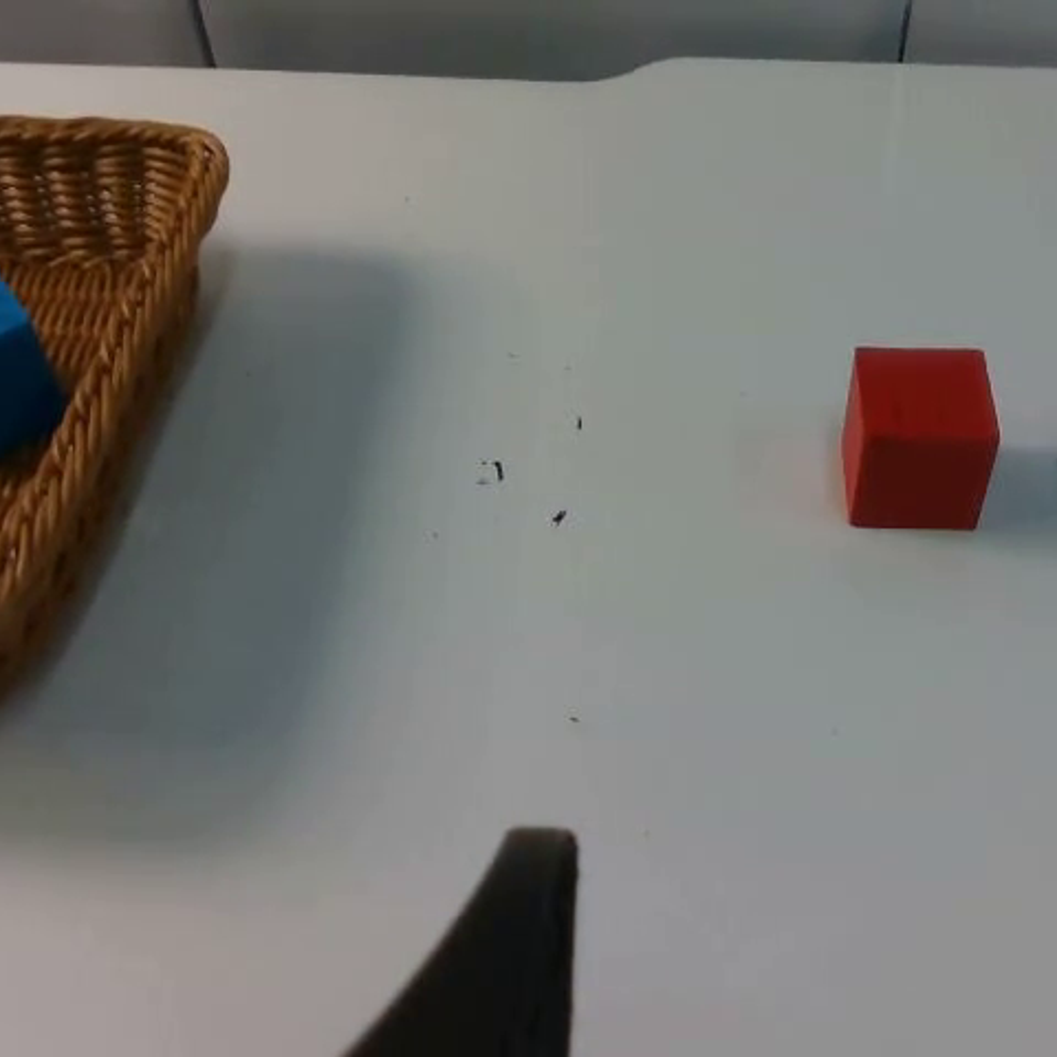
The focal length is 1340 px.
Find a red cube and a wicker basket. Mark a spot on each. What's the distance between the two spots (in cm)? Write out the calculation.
Red cube: at (921, 439), depth ≈ 48.2 cm
Wicker basket: at (93, 210), depth ≈ 60.6 cm
Offset across the image ≈ 36.3 cm
Depth offset = 60.6 − 48.2 = 12.4 cm
Straight-line distance = √(offset across the image² + depth offset²) = √(36.3² + 12.4²) = 38.4 cm
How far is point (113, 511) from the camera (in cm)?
53.0
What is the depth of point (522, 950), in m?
0.092
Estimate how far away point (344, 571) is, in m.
0.509
